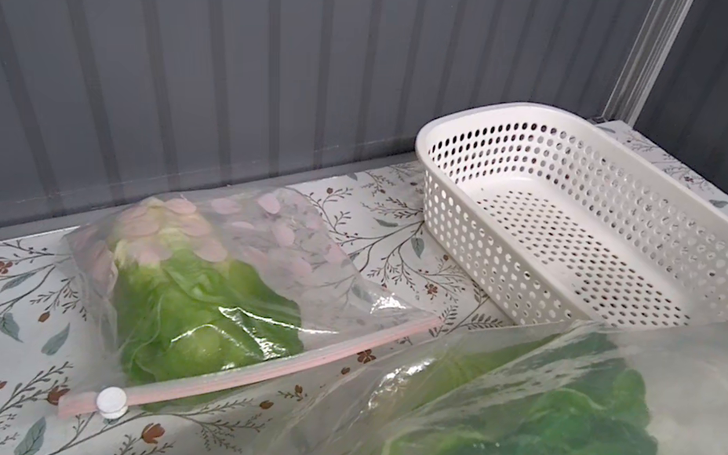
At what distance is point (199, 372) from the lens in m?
0.328

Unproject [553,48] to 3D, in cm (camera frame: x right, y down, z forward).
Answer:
(25.9, -22.1, 75.5)

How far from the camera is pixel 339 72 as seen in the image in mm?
615

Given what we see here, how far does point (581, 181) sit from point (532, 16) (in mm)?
217

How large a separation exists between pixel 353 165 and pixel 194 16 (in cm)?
22.2

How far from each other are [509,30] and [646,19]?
0.857ft

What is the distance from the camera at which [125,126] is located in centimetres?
53.1

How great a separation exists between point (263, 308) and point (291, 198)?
6.59 inches

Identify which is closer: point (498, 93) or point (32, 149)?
point (32, 149)

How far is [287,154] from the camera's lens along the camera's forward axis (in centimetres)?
63.6

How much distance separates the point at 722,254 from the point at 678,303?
59 millimetres

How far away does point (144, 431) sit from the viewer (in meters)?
0.359

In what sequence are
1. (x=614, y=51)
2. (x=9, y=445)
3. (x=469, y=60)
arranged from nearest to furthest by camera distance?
(x=9, y=445) < (x=469, y=60) < (x=614, y=51)

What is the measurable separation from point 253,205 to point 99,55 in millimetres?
176

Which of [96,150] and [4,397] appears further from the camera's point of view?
[96,150]

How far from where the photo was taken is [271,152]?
62.4 cm

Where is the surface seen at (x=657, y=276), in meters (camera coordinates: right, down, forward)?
(0.308, 0.050, 0.542)

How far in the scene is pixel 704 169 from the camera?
775 millimetres

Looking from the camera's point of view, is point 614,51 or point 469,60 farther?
point 614,51

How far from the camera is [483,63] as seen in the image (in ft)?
2.320

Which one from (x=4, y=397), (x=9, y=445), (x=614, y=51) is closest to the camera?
(x=9, y=445)

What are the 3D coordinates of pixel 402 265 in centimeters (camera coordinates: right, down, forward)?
(4.0, 3.9, 52.8)

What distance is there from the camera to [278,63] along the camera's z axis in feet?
1.886
